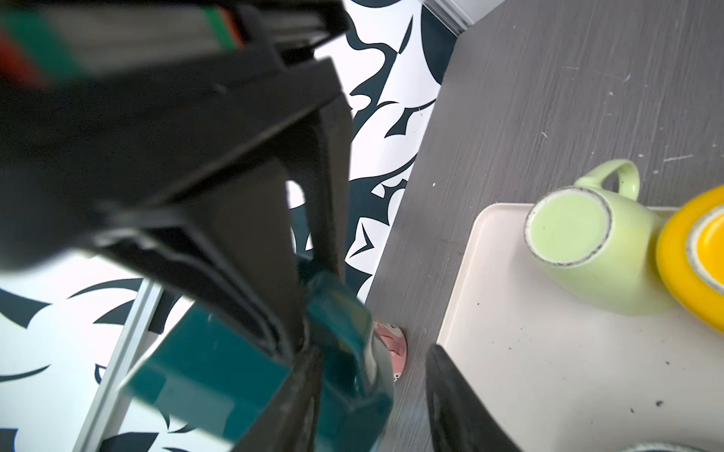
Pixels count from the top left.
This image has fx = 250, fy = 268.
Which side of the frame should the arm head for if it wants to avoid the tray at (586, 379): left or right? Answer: left
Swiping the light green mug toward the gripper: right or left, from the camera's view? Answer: left
